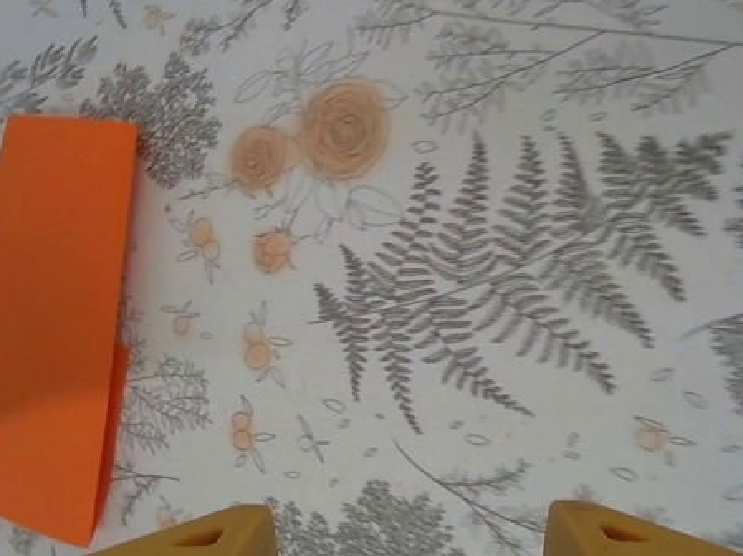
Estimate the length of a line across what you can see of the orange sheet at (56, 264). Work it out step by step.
Actual span ≈ 19.6 cm
Opposite edges: (16, 522), (80, 120)
Span in the image = sqrt((80 - 16)^2 + (522 - 120)^2) = 407 px
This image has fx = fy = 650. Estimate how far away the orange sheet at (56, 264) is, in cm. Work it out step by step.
Depth = focal length * actual span / span in the image = 650 * 19.6 / 407 = 31.3 cm
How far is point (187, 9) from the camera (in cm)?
28.8
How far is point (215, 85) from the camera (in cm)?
28.2
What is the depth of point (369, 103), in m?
0.253
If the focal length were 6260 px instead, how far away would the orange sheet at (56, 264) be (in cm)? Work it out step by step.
Depth = focal length * actual span / span in the image = 6260 * 19.6 / 407 = 301.5 cm
